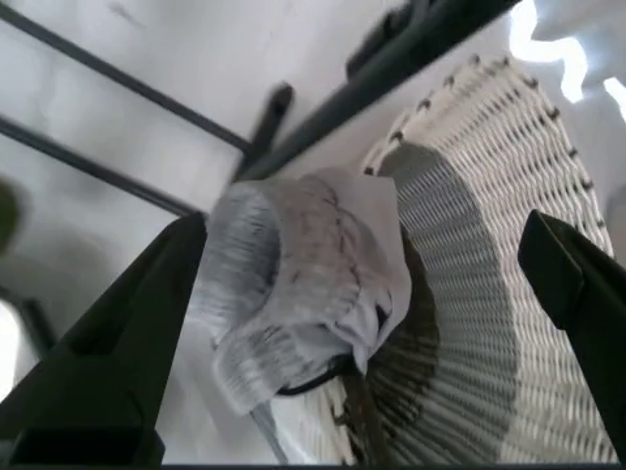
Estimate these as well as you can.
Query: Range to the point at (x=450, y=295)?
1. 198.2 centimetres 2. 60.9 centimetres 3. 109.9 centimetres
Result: 2
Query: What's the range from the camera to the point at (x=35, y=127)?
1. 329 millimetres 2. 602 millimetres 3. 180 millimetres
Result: 2
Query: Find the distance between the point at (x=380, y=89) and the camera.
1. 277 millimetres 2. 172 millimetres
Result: 1
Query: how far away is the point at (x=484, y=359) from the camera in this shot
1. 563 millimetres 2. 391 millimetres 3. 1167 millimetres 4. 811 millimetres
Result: 1
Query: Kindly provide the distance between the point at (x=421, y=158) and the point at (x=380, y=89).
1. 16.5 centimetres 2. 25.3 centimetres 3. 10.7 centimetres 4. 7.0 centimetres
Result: 2
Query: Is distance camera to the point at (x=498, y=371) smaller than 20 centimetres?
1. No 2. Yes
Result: 1
